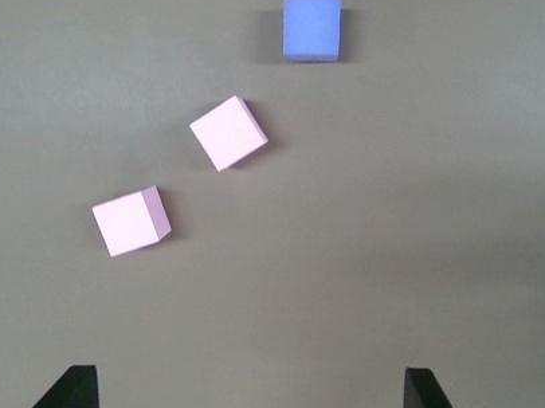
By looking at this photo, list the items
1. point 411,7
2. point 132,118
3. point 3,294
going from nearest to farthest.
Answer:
1. point 411,7
2. point 132,118
3. point 3,294

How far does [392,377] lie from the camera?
0.663m

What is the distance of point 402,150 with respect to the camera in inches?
24.38

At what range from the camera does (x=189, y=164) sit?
2.098 feet

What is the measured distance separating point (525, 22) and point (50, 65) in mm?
564

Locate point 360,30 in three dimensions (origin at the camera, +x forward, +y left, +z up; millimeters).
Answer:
(602, -103, 203)

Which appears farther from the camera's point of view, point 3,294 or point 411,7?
point 3,294

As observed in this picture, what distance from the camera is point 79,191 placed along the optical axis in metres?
0.654

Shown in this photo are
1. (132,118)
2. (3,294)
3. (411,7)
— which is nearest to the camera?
(411,7)

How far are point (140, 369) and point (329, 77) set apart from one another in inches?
17.51

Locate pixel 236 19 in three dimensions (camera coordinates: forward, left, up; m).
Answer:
(0.610, 0.042, 0.217)

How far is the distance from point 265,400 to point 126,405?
0.607ft

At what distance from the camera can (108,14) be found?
2.031ft

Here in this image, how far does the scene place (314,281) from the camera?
0.650 m

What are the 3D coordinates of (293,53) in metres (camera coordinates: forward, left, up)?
(0.554, -0.022, 0.161)

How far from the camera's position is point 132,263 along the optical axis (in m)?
0.663

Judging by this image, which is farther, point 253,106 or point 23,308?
point 23,308

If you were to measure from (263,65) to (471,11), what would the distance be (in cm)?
24.8

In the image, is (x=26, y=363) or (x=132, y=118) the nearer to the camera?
(x=132, y=118)

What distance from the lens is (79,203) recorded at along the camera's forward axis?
656mm

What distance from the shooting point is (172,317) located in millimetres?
671

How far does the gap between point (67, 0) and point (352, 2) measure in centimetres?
33.7

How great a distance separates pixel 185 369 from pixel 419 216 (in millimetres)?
357
